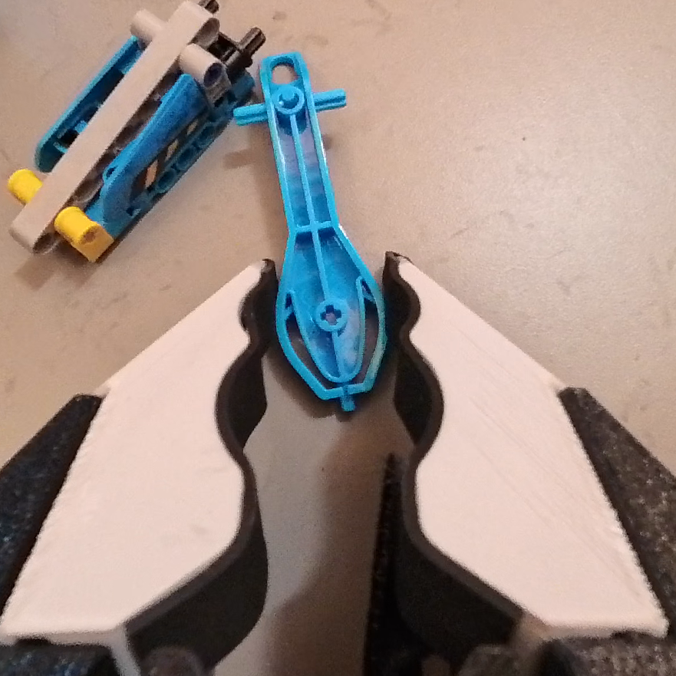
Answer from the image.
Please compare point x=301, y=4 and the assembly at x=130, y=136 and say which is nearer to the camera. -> I'd say the assembly at x=130, y=136.
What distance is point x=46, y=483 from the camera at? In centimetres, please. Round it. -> It's 8 centimetres away.
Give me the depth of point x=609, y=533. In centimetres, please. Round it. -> Somewhere near 7 centimetres.
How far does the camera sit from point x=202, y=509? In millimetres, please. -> I'd estimate 76 millimetres.
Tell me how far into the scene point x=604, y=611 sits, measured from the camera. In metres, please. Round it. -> It's roughly 0.06 metres from the lens.
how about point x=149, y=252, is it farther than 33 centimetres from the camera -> No.
